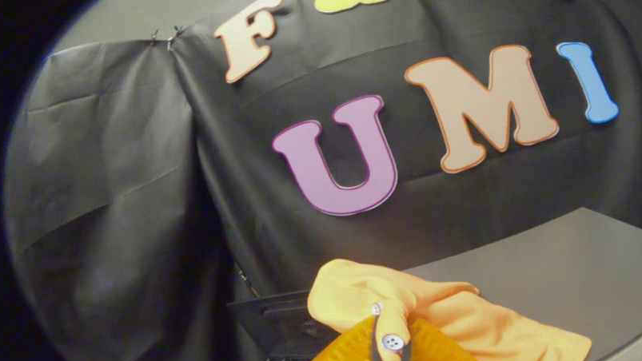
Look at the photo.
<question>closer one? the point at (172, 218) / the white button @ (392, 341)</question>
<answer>The white button @ (392, 341)</answer>
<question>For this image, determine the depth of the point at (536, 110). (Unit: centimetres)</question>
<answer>44.4 centimetres</answer>
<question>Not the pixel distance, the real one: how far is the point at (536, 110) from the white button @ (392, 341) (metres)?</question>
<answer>0.650 metres</answer>
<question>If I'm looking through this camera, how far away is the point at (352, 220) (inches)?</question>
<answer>25.8 inches</answer>
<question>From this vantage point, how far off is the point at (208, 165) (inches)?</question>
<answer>27.6 inches</answer>
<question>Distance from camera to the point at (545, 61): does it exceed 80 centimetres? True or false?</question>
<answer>False</answer>
